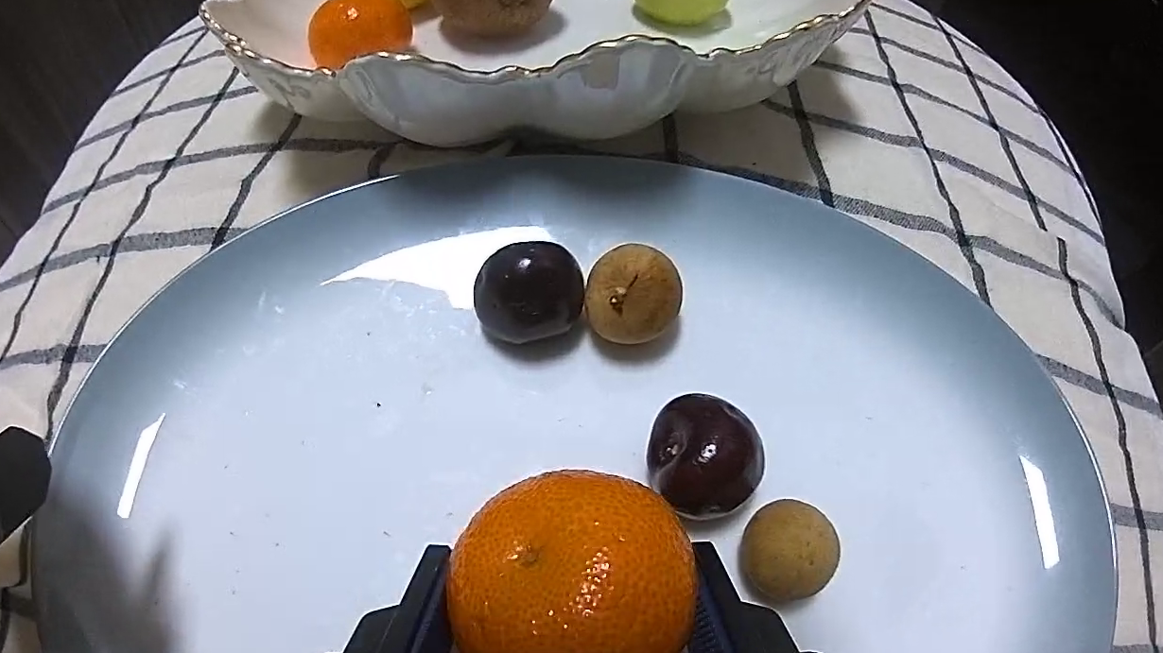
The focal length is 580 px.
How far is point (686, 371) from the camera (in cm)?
16.0
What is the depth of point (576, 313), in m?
0.154
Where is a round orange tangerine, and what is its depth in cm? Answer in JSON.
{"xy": [574, 591], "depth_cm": 9.2}
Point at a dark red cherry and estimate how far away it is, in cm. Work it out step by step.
Location: (704, 455)
Endpoints: (659, 412), (746, 499)
Span in pixels = √((746 - 659)² + (499 - 412)²) = 123 px
True span ≈ 2.8 cm
Depth = focal length × true span / span in pixels = 580 × 2.8 / 123 = 13.2 cm
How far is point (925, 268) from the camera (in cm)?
15.2
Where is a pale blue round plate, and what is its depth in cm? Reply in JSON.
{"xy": [274, 437], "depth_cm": 15.2}
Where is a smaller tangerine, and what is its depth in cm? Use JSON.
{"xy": [361, 30], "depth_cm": 19.2}
